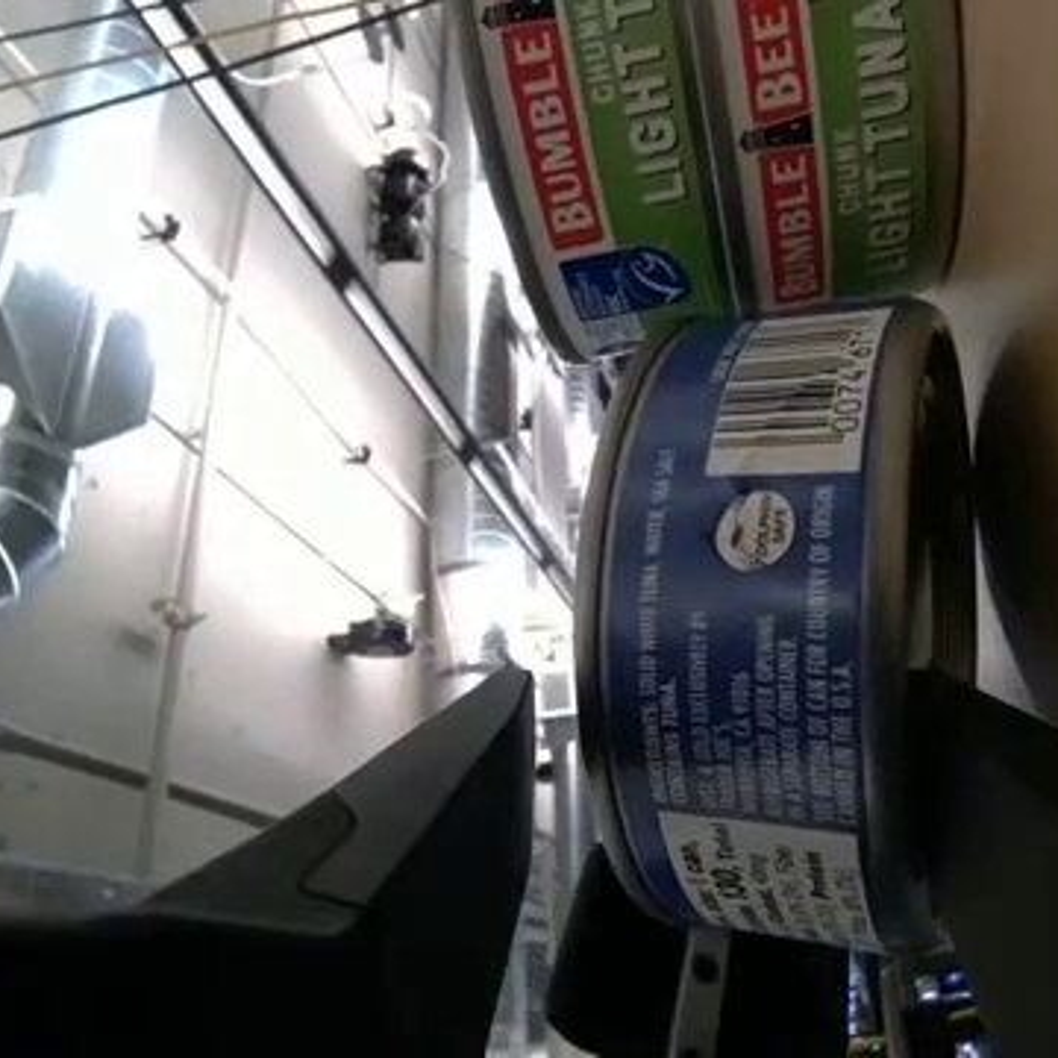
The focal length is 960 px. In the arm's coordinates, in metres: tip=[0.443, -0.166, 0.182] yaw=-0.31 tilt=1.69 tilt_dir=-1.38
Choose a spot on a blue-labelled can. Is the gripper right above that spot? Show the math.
Blue-labelled can: pixel (780, 601)
Going straight down, the gripper lands at: (723, 697)
Error right in the image: about -0.014 m, ignoring height (the point only appears right of the landing spot because of the viewpoint)
Error up in the image: about -0.002 m
Image right, in the arm's axes = (cos(yaw), sin(yaw)) = (cos(-0.31), sin(-0.31)) = (0.952, -0.305)
Image up, in the arm's axes = (-sin(yaw), cos(yaw)) = (0.305, 0.952)
Move = error right * image right + error up * image up = -0.014 * (0.952, -0.305) + (-0.002) * (0.305, 0.952) = (-0.014, 0.002) m
Goal = tip + move = (0.443, -0.166) + (-0.014, 0.002) = (0.429, -0.164) m
Distance to move = sqrt((-0.014)^2 + 0.002^2) = 0.014 m
Lined up (within 0.02 m)? 0.014 < 0.02, so yes
